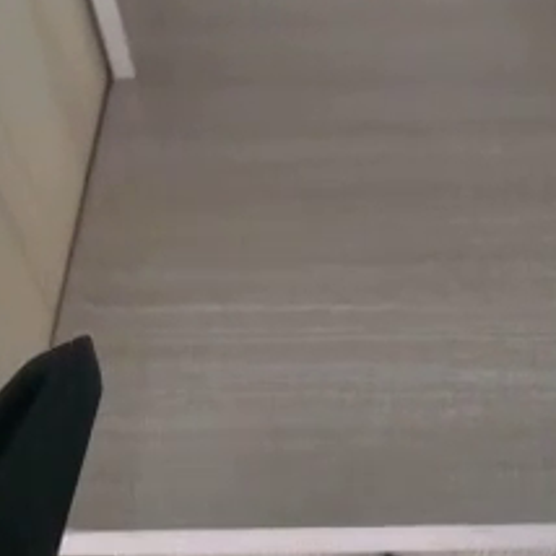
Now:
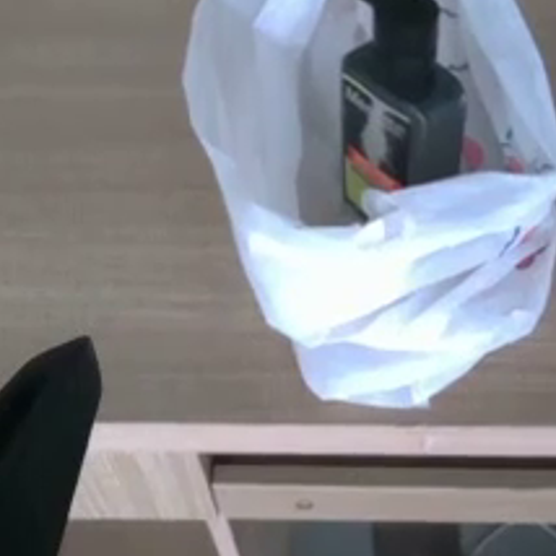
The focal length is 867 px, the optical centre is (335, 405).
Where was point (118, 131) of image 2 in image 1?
[508, 189]
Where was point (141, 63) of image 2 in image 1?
[503, 113]
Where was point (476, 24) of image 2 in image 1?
out of view
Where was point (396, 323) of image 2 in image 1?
out of view
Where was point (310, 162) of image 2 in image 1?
out of view
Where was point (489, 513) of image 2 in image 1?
out of view
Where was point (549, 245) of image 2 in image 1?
out of view
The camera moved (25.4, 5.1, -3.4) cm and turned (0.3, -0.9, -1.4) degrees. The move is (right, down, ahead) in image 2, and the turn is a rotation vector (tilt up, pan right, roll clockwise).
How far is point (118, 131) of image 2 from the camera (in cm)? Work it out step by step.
Match in image 1: (508, 189)
Lens distortion: small
Without the rotation = (508, 189) rotated by (-0.3, 0.9, 1.4) degrees = (527, 198)
Parallax in x = 527 − 118 = 409 px
Pixels from centre = 527 − 335 = 192 px
Depth = (focal length × move right − pixels from centre × move ahead) ÷ parallax = (867 × 25.4 − 192 × (-3.4)) ÷ 409 = (22021.8 − (-652.8)) ÷ 409 = 22674.6 ÷ 409 = 55.4 cm
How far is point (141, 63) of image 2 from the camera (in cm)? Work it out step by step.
Match in image 1: (503, 113)
Lens distortion: small
Without the rotation = (503, 113) rotated by (-0.3, 0.9, 1.4) degrees = (524, 121)
Parallax in x = 524 − 141 = 383 px
Pixels from centre = 524 − 335 = 189 px
Depth = (focal length × move right − pixels from centre × move ahead) ÷ parallax = (867 × 25.4 − 189 × (-3.4)) ÷ 383 = (22021.8 − (-642.6)) ÷ 383 = 22664.4 ÷ 383 = 59.2 cm
